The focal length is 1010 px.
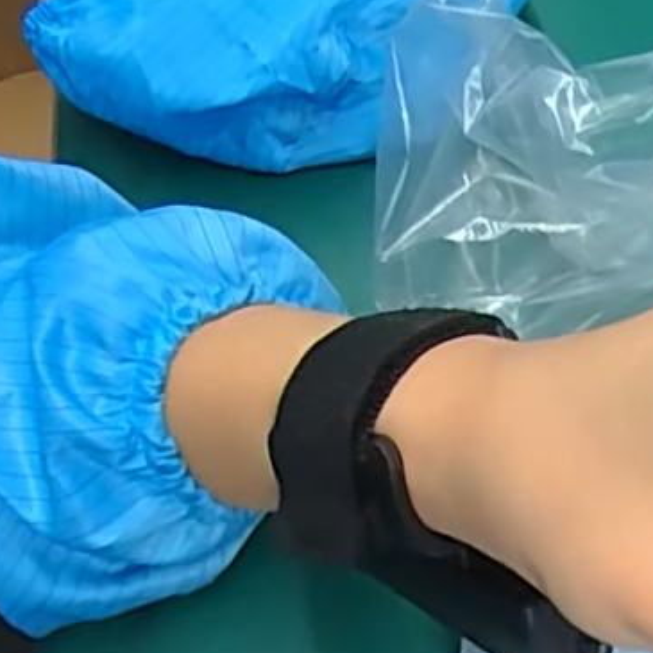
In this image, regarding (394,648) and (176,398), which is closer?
(176,398)

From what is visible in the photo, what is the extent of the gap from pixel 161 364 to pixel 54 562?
63mm

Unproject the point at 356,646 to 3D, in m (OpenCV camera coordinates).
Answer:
(0.009, 0.090, 0.295)

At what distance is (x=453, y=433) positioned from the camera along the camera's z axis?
0.628 feet

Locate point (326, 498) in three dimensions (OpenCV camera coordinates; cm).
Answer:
(0.0, 3.4, 20.7)

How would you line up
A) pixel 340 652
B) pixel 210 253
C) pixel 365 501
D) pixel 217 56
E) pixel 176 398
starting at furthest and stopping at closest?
pixel 217 56
pixel 340 652
pixel 210 253
pixel 176 398
pixel 365 501

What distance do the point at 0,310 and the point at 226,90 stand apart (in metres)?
0.123

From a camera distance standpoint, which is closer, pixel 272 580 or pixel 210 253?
pixel 210 253

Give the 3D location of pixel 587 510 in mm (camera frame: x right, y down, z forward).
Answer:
(43, 30, 167)

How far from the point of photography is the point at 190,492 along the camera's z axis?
0.825 ft

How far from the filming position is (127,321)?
9.72 inches

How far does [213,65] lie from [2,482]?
0.168m

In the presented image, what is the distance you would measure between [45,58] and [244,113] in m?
0.076

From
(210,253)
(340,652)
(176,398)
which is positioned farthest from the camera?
(340,652)

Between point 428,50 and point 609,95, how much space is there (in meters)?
0.078

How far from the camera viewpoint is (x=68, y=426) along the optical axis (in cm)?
24.1

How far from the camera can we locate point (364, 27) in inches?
13.81

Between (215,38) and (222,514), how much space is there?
180mm

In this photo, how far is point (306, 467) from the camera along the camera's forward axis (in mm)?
209

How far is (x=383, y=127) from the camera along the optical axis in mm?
371

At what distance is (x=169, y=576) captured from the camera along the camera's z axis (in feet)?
0.924

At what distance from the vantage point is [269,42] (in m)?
0.351

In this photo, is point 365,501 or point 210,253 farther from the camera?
point 210,253
